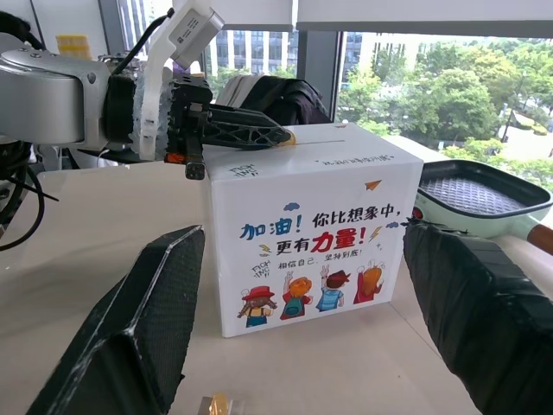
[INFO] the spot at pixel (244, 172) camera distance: 242 mm
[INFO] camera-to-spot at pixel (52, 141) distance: 233 mm
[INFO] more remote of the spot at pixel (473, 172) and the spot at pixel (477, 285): the spot at pixel (473, 172)
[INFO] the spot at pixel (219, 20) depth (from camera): 231 mm
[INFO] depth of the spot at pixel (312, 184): 244 mm
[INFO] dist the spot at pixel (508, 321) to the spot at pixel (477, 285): 9 mm
